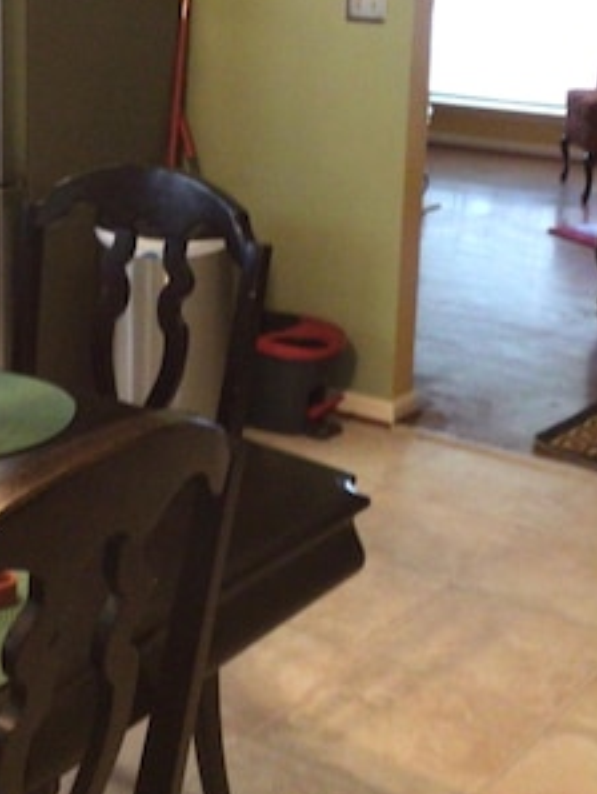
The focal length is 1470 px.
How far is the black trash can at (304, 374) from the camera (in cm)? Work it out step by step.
Edge pixels: (296, 317), (296, 435)
True size: about 32.0 cm
Apparent size = 435 - 317 = 118 px
Distance = focal length * true size / apparent size = 1470 * 32.0 / 118 = 398.6 cm
